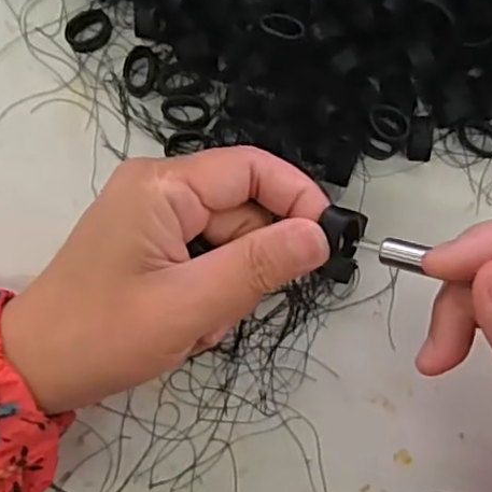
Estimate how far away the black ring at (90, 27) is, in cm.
30.9
